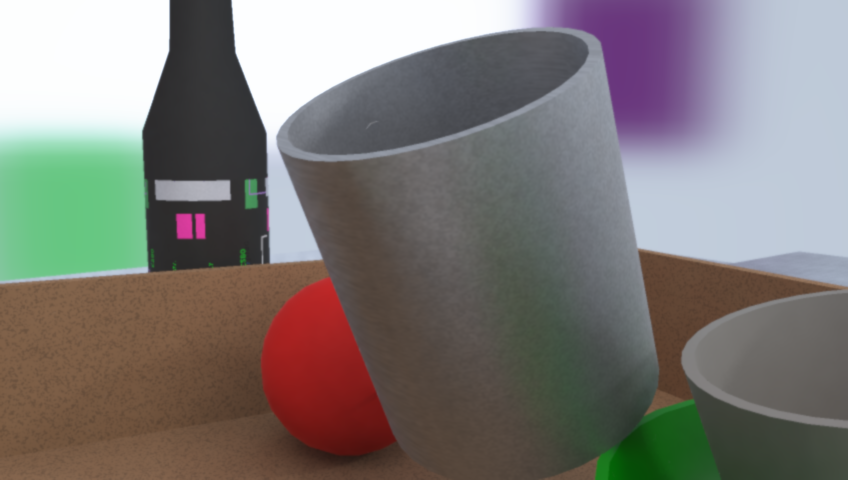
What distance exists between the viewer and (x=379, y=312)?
0.178 meters

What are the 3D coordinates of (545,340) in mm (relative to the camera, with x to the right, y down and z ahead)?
(28, 23, 173)

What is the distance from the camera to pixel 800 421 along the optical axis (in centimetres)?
14.3

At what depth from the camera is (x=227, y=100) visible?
35.6cm

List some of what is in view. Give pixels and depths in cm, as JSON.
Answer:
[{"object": "mug", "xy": [483, 249], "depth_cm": 16.1}]

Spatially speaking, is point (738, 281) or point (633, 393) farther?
point (738, 281)

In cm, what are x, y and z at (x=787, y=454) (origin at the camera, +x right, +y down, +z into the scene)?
(7.2, 4.2, 14.8)

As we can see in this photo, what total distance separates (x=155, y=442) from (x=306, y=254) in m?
4.930

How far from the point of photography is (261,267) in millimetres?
353

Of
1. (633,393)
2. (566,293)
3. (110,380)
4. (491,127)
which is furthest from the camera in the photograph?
(110,380)

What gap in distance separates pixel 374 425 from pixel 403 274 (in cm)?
14.0

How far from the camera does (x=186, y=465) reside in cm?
30.6

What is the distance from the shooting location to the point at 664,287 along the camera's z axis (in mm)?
392

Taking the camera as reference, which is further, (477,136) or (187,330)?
(187,330)

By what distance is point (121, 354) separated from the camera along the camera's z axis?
32.9 centimetres

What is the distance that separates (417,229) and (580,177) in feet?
0.124

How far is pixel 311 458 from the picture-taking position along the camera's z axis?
313 mm

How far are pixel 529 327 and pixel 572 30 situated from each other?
3.10 inches
